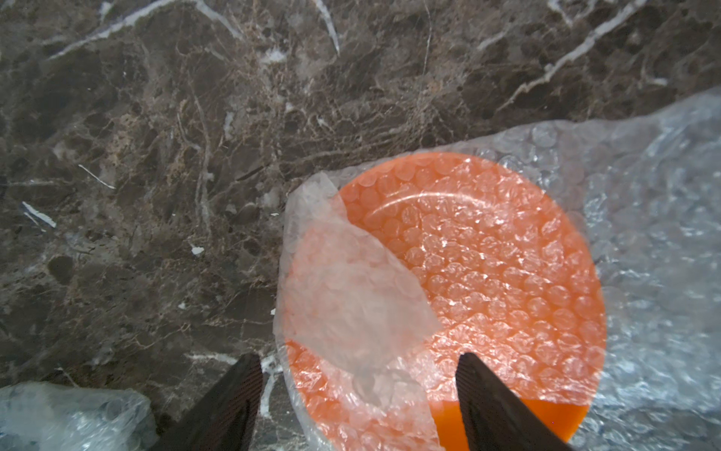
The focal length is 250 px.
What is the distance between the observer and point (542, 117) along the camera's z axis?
14.1 centimetres

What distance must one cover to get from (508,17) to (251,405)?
0.218 metres

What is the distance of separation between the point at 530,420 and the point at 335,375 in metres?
0.079

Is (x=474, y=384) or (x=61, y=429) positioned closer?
(x=474, y=384)

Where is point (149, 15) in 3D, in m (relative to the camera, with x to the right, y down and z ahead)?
(-0.130, -0.123, 0.157)

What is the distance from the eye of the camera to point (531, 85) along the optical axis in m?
0.142

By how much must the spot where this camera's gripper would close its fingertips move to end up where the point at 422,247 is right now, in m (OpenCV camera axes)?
(0.034, -0.040, 0.035)

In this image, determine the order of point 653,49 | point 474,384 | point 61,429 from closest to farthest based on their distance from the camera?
1. point 474,384
2. point 61,429
3. point 653,49

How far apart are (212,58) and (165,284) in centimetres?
13.0

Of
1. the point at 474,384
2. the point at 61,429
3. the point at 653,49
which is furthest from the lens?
the point at 653,49

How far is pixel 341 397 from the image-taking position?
0.118 metres

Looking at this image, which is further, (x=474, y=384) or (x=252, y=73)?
(x=252, y=73)

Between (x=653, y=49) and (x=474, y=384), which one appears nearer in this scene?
(x=474, y=384)

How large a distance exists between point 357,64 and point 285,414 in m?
0.192

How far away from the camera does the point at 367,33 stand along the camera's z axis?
14.9 centimetres

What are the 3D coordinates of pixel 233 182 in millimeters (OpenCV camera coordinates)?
(-73, -24, 149)

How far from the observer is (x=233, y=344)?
14.4 centimetres

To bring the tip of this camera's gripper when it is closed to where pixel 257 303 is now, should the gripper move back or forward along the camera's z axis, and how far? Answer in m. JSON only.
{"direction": "forward", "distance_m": 0.049}

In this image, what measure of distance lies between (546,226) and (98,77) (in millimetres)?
270

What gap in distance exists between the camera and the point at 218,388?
2.97 inches

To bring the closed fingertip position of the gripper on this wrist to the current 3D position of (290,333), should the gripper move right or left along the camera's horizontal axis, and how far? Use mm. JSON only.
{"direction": "left", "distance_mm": 32}

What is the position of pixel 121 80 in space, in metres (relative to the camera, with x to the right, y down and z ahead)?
(-0.146, -0.084, 0.156)

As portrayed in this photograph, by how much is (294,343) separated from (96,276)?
0.435ft

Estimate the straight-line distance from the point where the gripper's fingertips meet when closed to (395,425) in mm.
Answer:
42

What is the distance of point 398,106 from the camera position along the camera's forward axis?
5.74 inches

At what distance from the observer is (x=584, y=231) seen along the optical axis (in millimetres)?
123

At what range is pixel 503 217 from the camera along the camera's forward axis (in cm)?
12.5
